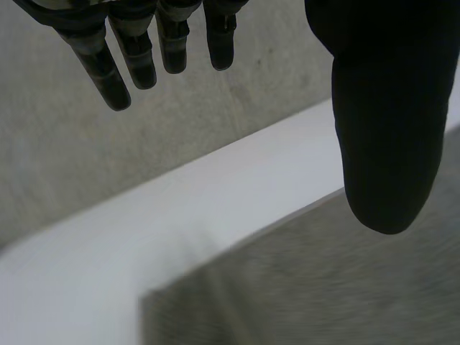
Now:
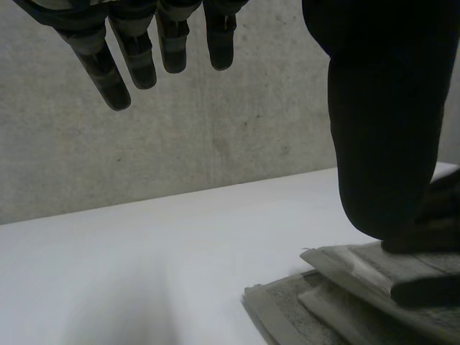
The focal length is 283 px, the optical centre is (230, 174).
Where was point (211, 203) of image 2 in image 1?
[248, 154]
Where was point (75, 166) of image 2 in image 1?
[103, 150]
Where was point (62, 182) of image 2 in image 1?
[96, 169]
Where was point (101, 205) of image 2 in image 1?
[139, 182]
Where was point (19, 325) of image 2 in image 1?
[124, 310]
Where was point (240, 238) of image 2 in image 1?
[295, 182]
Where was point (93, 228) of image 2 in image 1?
[143, 207]
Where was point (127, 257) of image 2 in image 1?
[191, 226]
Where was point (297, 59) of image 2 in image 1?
out of view
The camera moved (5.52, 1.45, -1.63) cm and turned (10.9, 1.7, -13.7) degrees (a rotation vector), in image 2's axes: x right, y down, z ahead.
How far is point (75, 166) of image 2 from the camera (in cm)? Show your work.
In image 1: (103, 150)
Lens distortion: small
Corrected for the turn = (103, 150) rotated by (-10.9, -1.7, 13.7) degrees = (97, 173)
Parallax in x = 97 - 75 = 22 px
Pixels from centre = 97 - 230 = -133 px
Depth = (focal length * move right - pixels from centre * move ahead) / parallax = (283 * 5.52 - (-133) * (-1.63)) / 22 = (1562.16 - 216.79) / 22 = 1345.37 / 22 = 61.2 cm
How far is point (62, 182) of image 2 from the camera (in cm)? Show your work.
In image 1: (96, 169)
Lens distortion: small
Corrected for the turn = (96, 169) rotated by (-10.9, -1.7, 13.7) degrees = (84, 190)
Parallax in x = 84 - 62 = 22 px
Pixels from centre = 84 - 230 = -146 px
Depth = (focal length * move right - pixels from centre * move ahead) / parallax = (283 * 5.52 - (-146) * (-1.63)) / 22 = (1562.16 - 237.98) / 22 = 1324.18 / 22 = 60.2 cm
